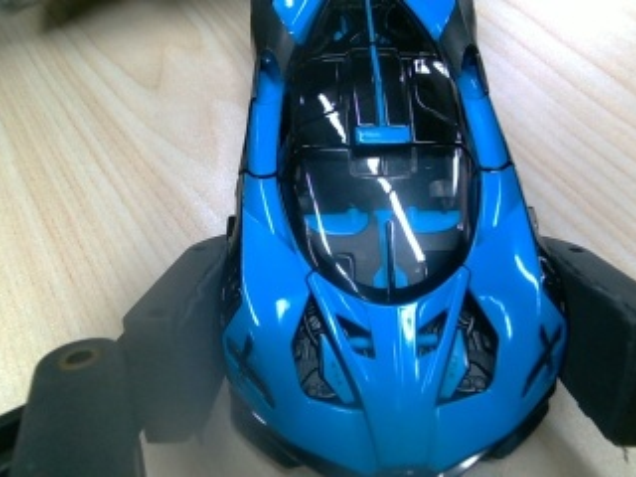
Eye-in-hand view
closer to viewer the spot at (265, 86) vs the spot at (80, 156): the spot at (265, 86)
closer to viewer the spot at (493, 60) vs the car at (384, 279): the car at (384, 279)
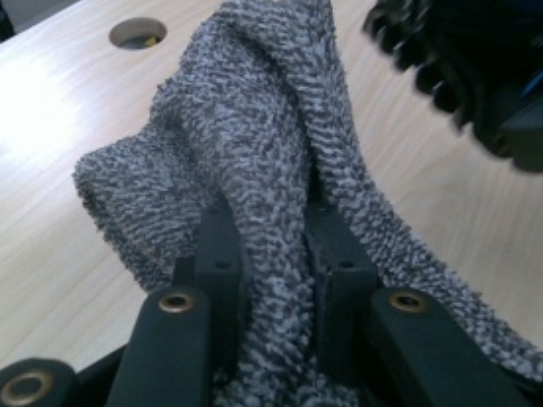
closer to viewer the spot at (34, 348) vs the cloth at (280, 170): the cloth at (280, 170)
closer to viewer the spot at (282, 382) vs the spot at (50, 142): the spot at (282, 382)
